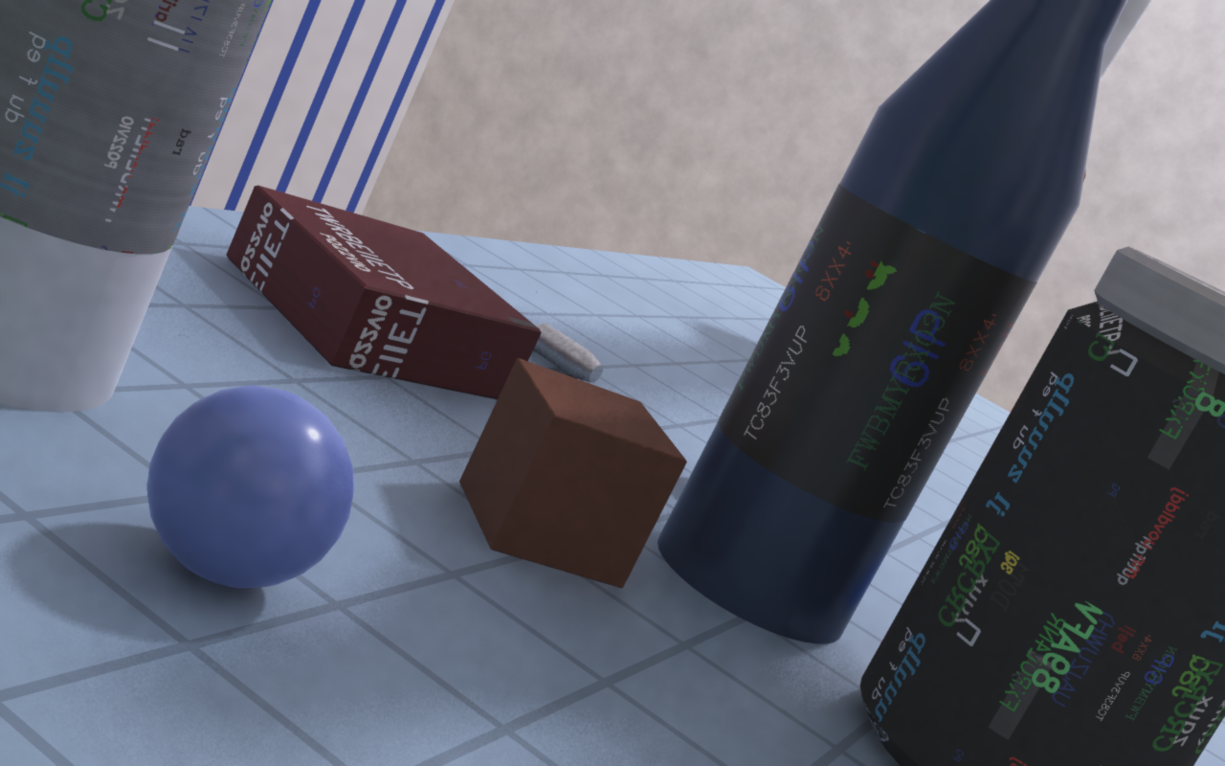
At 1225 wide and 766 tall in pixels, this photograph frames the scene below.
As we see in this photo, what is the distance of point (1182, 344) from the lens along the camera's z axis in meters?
0.339

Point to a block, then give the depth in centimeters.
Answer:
[569,475], 38.3 centimeters

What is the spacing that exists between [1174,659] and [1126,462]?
46 mm

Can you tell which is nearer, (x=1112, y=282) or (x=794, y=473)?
(x=1112, y=282)

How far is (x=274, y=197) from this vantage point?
0.504 meters

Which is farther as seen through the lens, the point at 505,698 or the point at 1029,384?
the point at 1029,384

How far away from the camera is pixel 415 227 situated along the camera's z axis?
320.2 centimetres

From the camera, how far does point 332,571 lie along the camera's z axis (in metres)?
0.333

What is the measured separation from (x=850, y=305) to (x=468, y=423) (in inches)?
5.10

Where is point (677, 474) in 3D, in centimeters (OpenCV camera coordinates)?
(1.6, 2.3, 39.2)

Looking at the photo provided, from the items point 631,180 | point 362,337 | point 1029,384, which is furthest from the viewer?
point 631,180

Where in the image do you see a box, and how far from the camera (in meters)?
(379, 296), 0.458 meters

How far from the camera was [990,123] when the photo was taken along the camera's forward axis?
0.389 m

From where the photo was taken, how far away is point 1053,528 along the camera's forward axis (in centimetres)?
35.0

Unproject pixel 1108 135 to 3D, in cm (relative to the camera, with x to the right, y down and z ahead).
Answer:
(82.5, -41.1, 255.8)

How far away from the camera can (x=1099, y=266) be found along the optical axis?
101.10 inches

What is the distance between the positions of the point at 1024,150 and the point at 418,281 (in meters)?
0.194

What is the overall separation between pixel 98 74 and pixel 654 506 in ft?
0.554

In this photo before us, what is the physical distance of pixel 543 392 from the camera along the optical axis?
0.389 m
